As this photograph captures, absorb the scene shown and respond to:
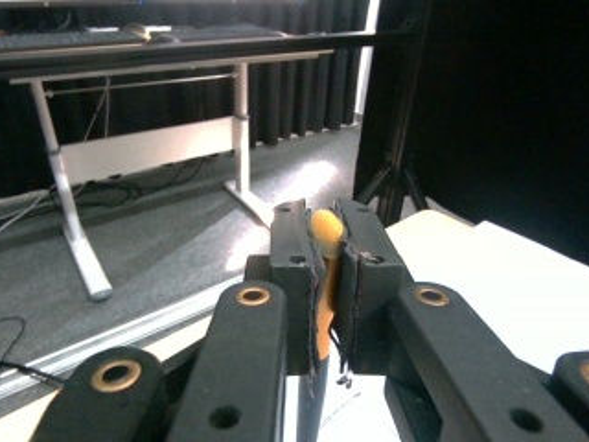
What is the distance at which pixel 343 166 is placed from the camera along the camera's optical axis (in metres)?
2.318

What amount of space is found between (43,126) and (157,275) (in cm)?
63.0

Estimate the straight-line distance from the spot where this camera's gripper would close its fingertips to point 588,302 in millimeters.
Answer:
521

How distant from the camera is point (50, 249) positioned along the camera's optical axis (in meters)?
1.546

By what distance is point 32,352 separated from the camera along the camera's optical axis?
3.736ft

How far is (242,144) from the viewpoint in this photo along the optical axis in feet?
5.795

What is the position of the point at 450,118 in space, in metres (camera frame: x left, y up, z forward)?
(-0.517, 0.341, 1.347)

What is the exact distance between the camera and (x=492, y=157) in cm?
125.5

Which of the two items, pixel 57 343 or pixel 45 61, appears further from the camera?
pixel 57 343

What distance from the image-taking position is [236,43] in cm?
98.7

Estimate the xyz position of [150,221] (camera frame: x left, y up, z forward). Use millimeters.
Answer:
(637, -4, 1737)

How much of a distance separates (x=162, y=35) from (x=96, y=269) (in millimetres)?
818

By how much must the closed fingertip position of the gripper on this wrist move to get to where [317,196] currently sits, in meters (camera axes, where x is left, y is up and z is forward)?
(-0.106, 0.132, 1.888)

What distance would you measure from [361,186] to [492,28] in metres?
0.712

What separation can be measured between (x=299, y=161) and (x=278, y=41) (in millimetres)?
1304

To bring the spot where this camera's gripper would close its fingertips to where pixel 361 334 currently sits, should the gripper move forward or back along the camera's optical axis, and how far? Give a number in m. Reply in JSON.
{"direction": "back", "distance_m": 0.032}

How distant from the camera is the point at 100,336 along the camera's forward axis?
3.945ft

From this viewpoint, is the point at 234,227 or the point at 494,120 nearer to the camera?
the point at 494,120

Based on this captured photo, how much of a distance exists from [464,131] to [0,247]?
1.773 meters

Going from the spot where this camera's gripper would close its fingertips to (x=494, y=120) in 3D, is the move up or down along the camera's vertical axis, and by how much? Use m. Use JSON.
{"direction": "up", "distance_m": 0.309}

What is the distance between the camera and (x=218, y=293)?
1.381 meters

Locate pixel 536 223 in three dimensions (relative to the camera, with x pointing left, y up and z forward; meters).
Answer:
(-0.709, -0.008, 1.190)

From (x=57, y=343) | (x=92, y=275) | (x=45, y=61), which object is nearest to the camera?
(x=45, y=61)

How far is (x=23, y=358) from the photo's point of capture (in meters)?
1.121

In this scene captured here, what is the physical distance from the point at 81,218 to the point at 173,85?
73.2 cm

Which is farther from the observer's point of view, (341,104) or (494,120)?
(341,104)

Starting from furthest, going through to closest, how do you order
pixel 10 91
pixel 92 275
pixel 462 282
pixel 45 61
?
pixel 10 91
pixel 92 275
pixel 45 61
pixel 462 282
